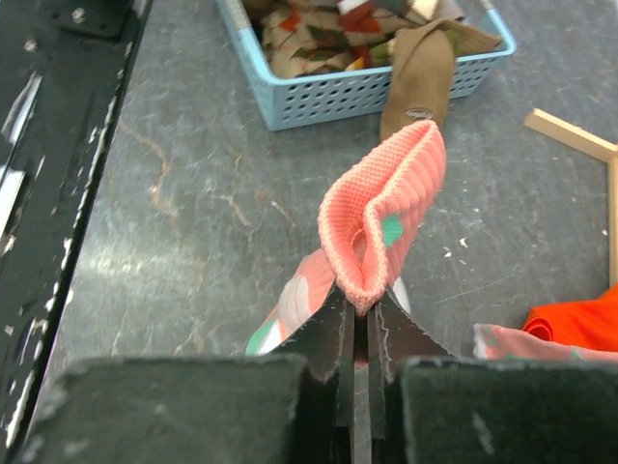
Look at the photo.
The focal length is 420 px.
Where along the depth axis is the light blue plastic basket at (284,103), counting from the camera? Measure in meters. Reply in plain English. About 0.387 m.
